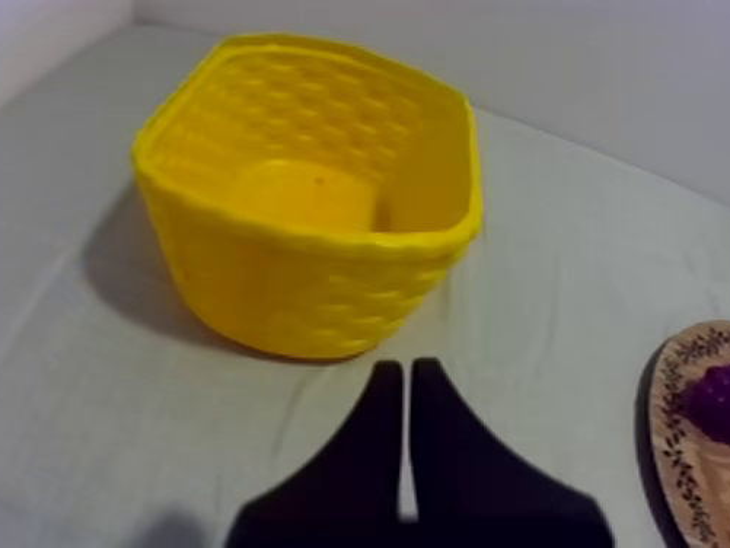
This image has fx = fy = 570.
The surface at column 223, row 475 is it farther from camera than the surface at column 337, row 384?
no
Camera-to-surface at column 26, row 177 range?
17.0 in
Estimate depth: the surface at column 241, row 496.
10.8 in
